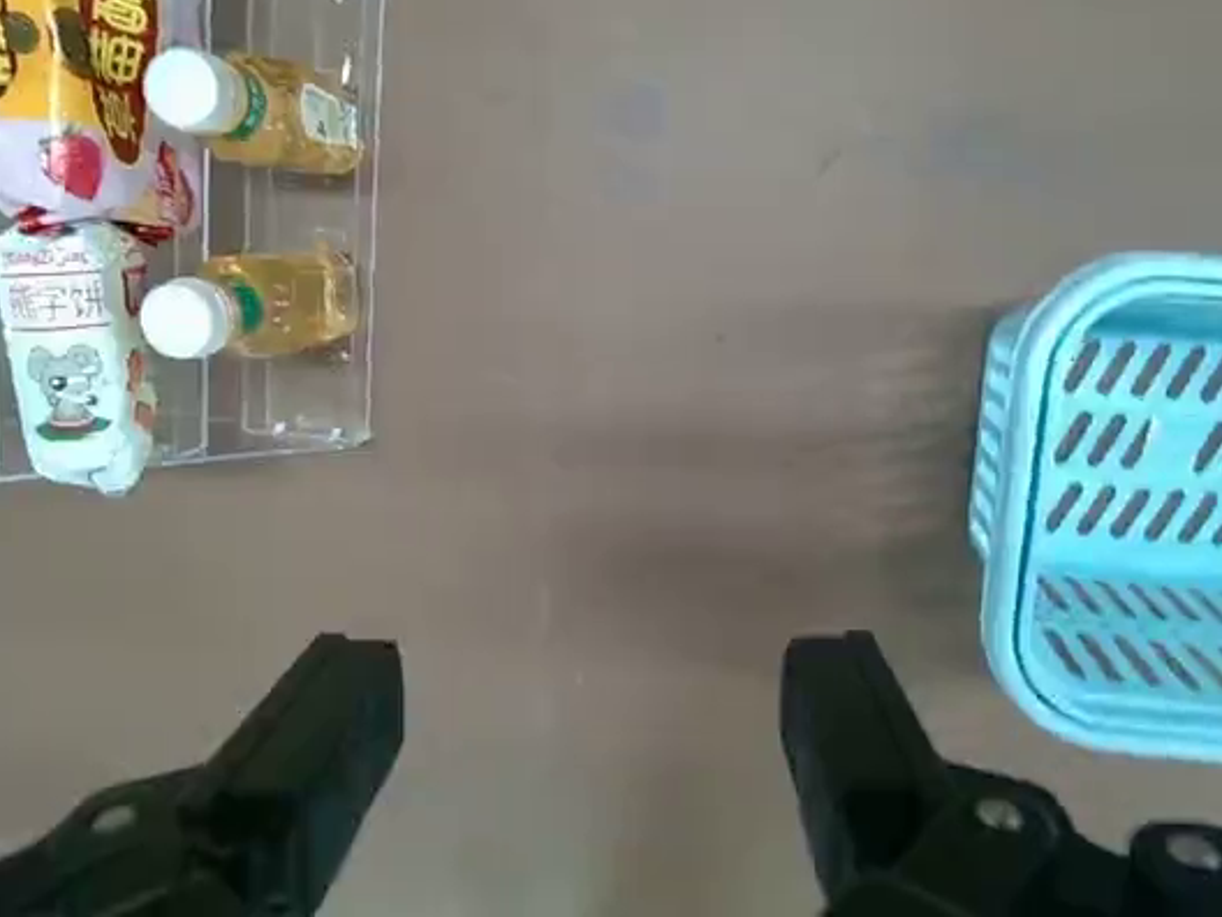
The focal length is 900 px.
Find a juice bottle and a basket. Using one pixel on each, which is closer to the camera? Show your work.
Juice bottle: pixel (260, 107), depth ~ 47.2 cm
Basket: pixel (1181, 522), depth ~ 58.0 cm
Compare the depths: 47.2 < 58.0
Closer: juice bottle
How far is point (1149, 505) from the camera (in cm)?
58.1
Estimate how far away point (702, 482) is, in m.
0.604
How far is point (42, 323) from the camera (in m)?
0.445
